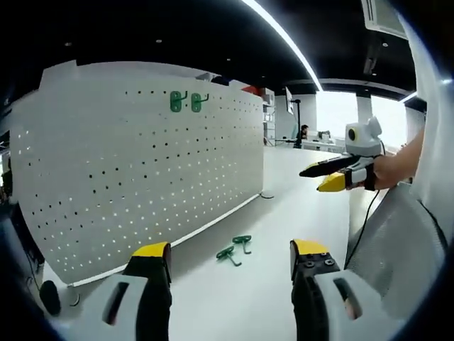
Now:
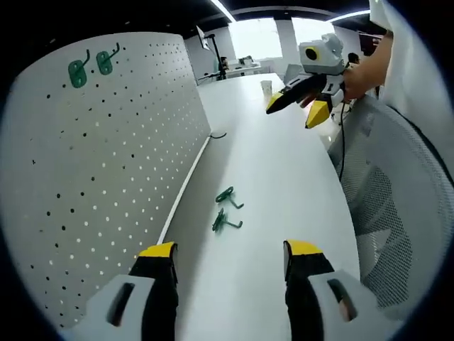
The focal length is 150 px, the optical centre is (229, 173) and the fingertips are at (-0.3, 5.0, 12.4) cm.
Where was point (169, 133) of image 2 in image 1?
[225, 176]
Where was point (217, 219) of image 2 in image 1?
[224, 251]
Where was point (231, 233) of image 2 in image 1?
[229, 267]
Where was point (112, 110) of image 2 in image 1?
[190, 138]
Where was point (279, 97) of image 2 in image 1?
[314, 166]
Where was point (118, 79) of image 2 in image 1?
[202, 118]
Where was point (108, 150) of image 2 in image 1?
[167, 164]
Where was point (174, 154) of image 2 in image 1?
[221, 193]
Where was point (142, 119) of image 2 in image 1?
[208, 155]
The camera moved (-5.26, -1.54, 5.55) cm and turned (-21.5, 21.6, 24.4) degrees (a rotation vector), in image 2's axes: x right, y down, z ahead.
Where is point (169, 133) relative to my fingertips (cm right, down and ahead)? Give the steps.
In image 1: (225, 176)
Lens distortion: too large to triangulate
Depth by eye ~ 29.7 cm
Right of the camera ~ -12.7 cm
Down from the camera ~ -8.5 cm
From the fingertips = (right, down, depth) - fingertips = (-12.7, -8.5, 29.7) - (-0.3, 5.0, 12.4) = (-12.4, -13.5, 17.3) cm
Between the fingers? no
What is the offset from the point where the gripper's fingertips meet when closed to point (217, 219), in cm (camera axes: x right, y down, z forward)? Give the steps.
In image 1: (224, 251)
Lens distortion: too large to triangulate
Depth by eye ~ 24.9 cm
Right of the camera ~ -1.9 cm
Down from the camera ~ 7.8 cm
From the fingertips = (right, down, depth) - fingertips = (-1.9, 7.8, 24.9) - (-0.3, 5.0, 12.4) = (-1.6, 2.8, 12.5) cm
Between the fingers? no
